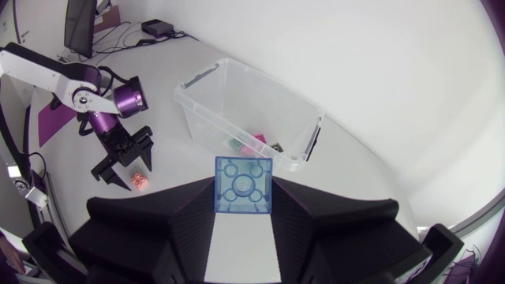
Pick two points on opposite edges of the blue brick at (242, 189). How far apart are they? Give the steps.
Real size ≈ 3.2 cm
Edges: (242, 213), (243, 157)
Size in pixels = √((243 - 242)² + (213 - 157)²) = 56 px
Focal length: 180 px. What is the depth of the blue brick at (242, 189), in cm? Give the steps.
Distance = focal length · real size / size in pixels = 180 · 3.2 / 56 = 10.3 cm
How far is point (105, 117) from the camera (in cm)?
26.2
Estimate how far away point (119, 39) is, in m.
0.798
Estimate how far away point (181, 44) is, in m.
0.809
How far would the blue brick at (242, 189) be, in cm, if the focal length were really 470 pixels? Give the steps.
Distance = focal length · real size / size in pixels = 470 · 3.2 / 56 = 26.9 cm
